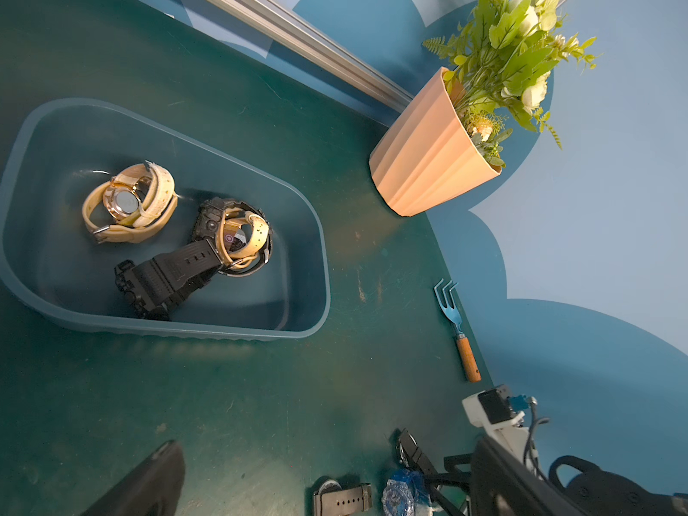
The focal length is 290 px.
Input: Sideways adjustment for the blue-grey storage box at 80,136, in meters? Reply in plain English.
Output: Roughly 0.19 metres to the left for the blue-grey storage box at 80,136.
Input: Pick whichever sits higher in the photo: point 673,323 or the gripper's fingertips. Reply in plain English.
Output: Point 673,323 is higher in the photo.
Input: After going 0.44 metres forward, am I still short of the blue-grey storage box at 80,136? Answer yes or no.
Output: No.
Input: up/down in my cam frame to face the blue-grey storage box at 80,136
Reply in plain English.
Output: Move the hand up.
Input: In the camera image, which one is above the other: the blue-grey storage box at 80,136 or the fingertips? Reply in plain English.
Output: In the camera image, the blue-grey storage box at 80,136 is above the fingertips.
